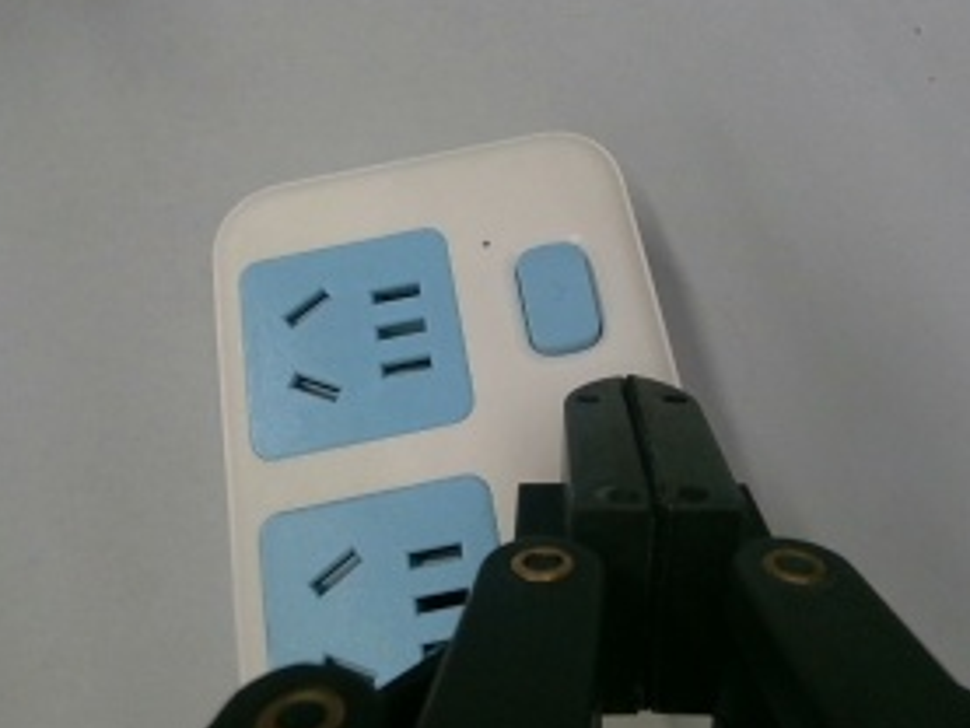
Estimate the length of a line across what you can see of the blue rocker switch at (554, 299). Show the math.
Actual span ≈ 1.1 cm
Opposite edges: (524, 306), (596, 290)
Span in pixels = √((596 - 524)² + (306 - 290)²) = 74 px
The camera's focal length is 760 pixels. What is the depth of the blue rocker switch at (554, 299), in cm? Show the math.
Distance from the camera = focal length × actual span / span in pixels = 760 × 1.1 / 74 = 11.3 cm
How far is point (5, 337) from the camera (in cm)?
15.6
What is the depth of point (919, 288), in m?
0.148
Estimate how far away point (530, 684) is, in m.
0.054
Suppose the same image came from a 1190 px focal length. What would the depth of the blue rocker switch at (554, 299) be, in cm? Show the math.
Distance from the camera = focal length × actual span / span in pixels = 1190 × 1.1 / 74 = 17.7 cm
